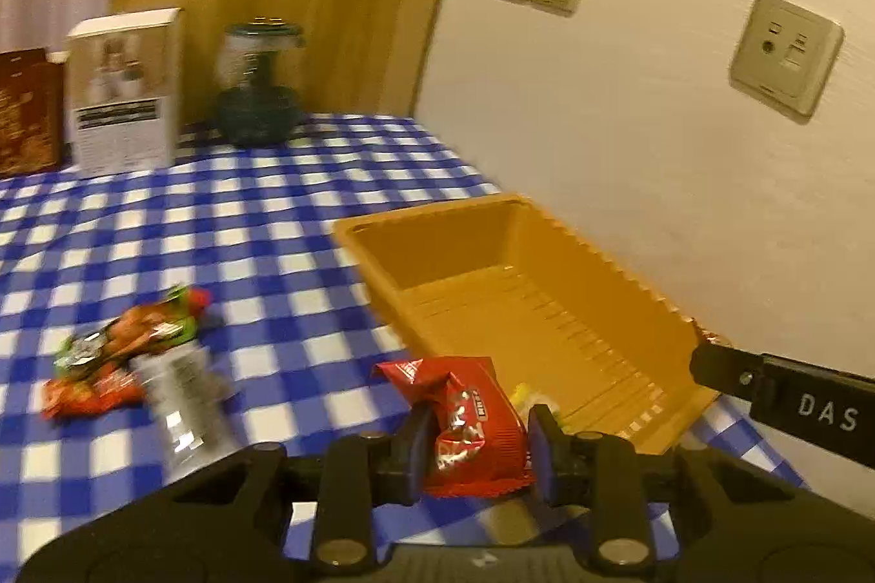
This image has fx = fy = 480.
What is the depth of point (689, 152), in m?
0.396
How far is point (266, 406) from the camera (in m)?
0.280
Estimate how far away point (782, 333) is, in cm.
34.6
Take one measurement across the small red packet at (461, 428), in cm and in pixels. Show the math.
Actual size ~ 4.6 cm
Edge pixels: (433, 358), (490, 497)
Size in the image = sqrt((490 - 433)**2 + (497 - 358)**2) = 150 px
